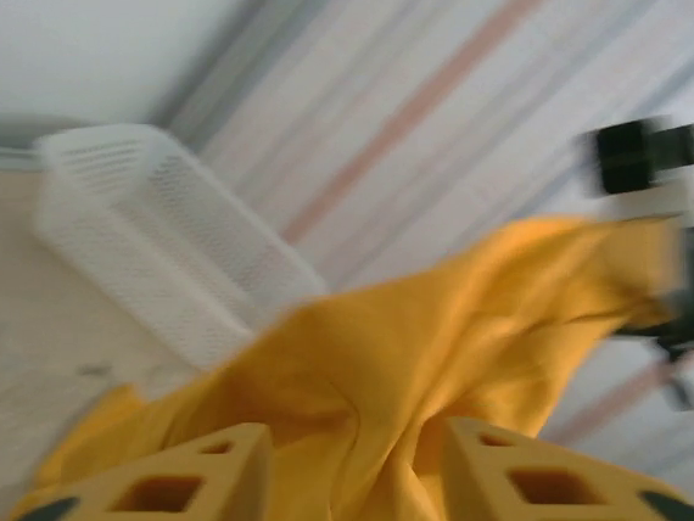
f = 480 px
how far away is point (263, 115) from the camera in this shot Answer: Approximately 78.2 centimetres.
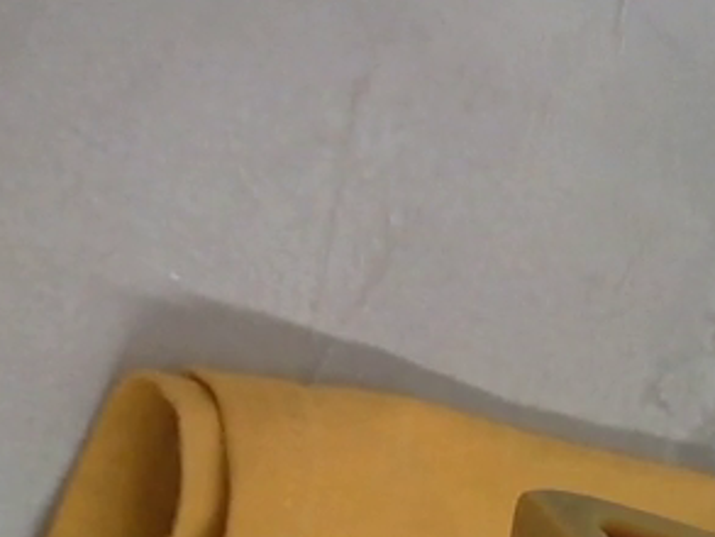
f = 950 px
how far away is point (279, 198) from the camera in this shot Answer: Approximately 18.4 centimetres.
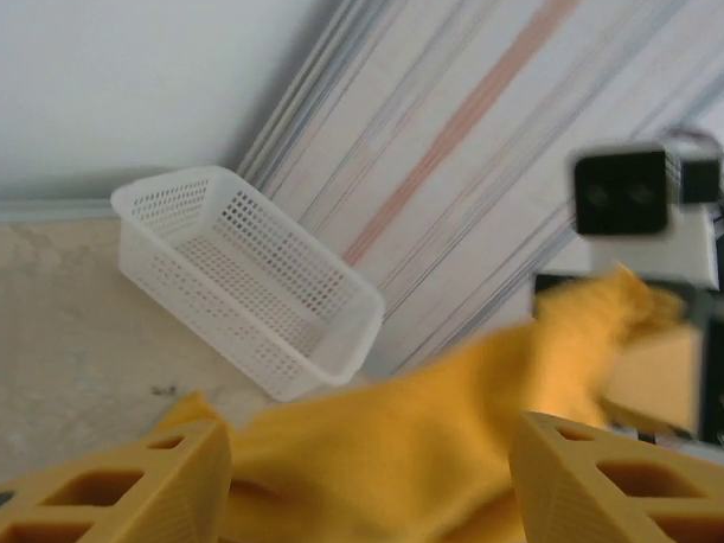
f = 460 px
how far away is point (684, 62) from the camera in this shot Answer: Approximately 58.1 centimetres.
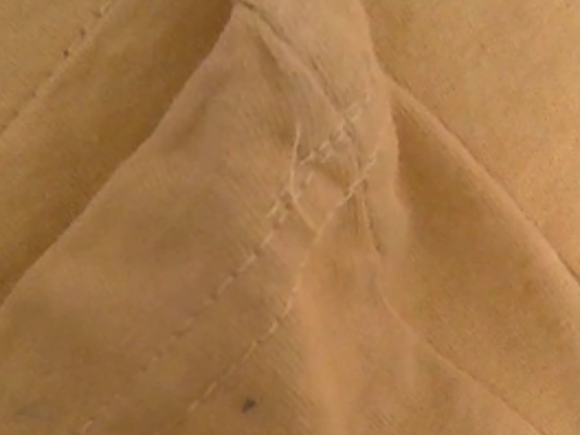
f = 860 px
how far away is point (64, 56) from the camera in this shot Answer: Approximately 9.7 centimetres.
